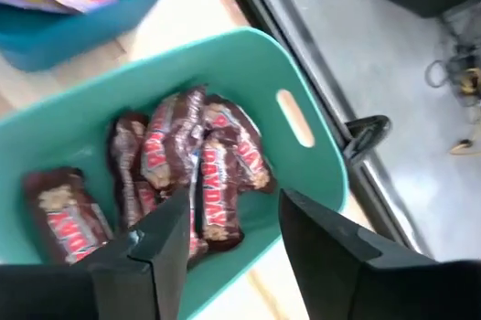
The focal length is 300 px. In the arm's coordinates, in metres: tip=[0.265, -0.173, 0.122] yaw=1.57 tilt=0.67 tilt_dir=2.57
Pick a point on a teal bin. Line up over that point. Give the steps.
Teal bin: pixel (49, 136)
Spot straight below the gripper: (160, 208)
Error right in the picture ≈ -0.075 m
Error up in the picture ≈ 0.039 m
Picture right, in the arm's axes = (cos(yaw), sin(yaw)) = (cos(1.57), sin(1.57)) = (0.001, 1.000)
Picture up, in the arm's axes = (-sin(yaw), cos(yaw)) = (-1.000, 0.001)
Move = error right × picture right + error up × picture up = -0.075 × (0.001, 1.000) + 0.039 × (-1.000, 0.001) = (-0.039, -0.075) m
Target = tip + move = (0.265, -0.173) + (-0.039, -0.075) = (0.226, -0.248) m
Length of the move = √((-0.039)² + (-0.075)²) = 0.085 m
Lined up before the move (within 0.02 m)? 0.085 ≥ 0.02, so no
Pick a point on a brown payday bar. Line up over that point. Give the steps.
Brown payday bar: pixel (68, 218)
Spot straight below the gripper: (160, 208)
Error right in the picture ≈ -0.063 m
Error up in the picture ≈ -0.006 m
Picture right, in the arm's axes = (cos(yaw), sin(yaw)) = (cos(1.57), sin(1.57)) = (0.001, 1.000)
Picture up, in the arm's axes = (-sin(yaw), cos(yaw)) = (-1.000, 0.001)
Move = error right × picture right + error up × picture up = -0.063 × (0.001, 1.000) + (-0.006) × (-1.000, 0.001) = (0.006, -0.063) m
Target = tip + move = (0.265, -0.173) + (0.006, -0.063) = (0.271, -0.236) m
Length of the move = √(0.006² + (-0.063)²) = 0.063 m
Lined up before the move (within 0.02 m)? 0.063 ≥ 0.02, so no
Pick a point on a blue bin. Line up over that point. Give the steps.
Blue bin: pixel (37, 37)
Spot straight below the gripper: (160, 208)
Error right in the picture ≈ -0.083 m
Error up in the picture ≈ 0.085 m
Picture right, in the arm's axes = (cos(yaw), sin(yaw)) = (cos(1.57), sin(1.57)) = (0.001, 1.000)
Picture up, in the arm's axes = (-sin(yaw), cos(yaw)) = (-1.000, 0.001)
Move = error right × picture right + error up × picture up = -0.083 × (0.001, 1.000) + 0.085 × (-1.000, 0.001) = (-0.085, -0.083) m
Target = tip + move = (0.265, -0.173) + (-0.085, -0.083) = (0.180, -0.256) m
Length of the move = √((-0.085)² + (-0.083)²) = 0.119 m
Lined up before the move (within 0.02 m)? 0.119 ≥ 0.02, so no
